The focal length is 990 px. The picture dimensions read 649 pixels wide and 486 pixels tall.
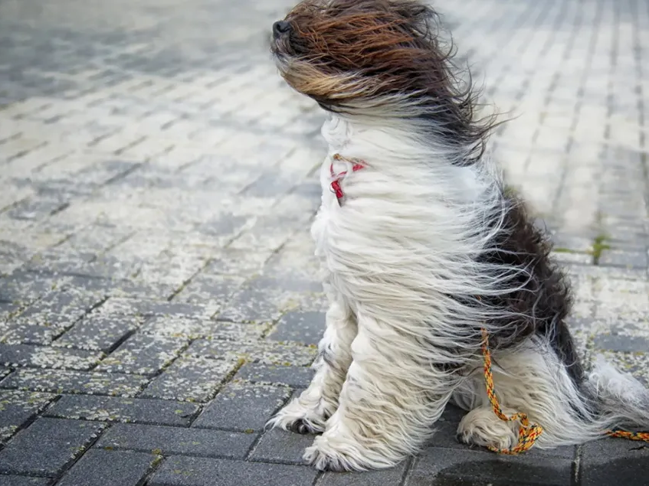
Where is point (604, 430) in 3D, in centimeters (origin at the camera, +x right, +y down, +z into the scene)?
(88, 59, 308)

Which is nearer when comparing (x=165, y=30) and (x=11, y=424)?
(x=11, y=424)

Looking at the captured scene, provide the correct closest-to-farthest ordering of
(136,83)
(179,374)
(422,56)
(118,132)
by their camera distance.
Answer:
(422,56) < (179,374) < (118,132) < (136,83)

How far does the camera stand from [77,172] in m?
6.09

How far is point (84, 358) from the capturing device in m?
3.71

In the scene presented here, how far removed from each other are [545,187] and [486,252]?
3308 mm

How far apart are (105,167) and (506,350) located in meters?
3.91

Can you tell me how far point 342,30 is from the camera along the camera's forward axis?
2422mm

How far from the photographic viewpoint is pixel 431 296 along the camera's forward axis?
272 cm

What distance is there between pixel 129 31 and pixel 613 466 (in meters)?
9.38

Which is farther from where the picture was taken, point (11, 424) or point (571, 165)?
point (571, 165)

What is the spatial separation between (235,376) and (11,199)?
2.55 m

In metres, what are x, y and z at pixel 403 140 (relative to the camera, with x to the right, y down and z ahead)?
(0.21, -0.27, 2.62)

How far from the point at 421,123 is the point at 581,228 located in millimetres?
2881

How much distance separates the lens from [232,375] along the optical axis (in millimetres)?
3601

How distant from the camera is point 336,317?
293 cm

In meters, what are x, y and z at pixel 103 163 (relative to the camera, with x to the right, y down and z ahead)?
(-1.40, -0.51, 6.30)

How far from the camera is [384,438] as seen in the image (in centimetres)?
290

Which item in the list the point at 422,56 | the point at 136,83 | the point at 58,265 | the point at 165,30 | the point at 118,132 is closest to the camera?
the point at 422,56

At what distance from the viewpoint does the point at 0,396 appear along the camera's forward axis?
3.39 meters

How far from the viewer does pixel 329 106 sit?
254 centimetres

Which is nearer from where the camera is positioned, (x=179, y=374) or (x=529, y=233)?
(x=529, y=233)

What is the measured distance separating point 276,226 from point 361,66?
2.85 m
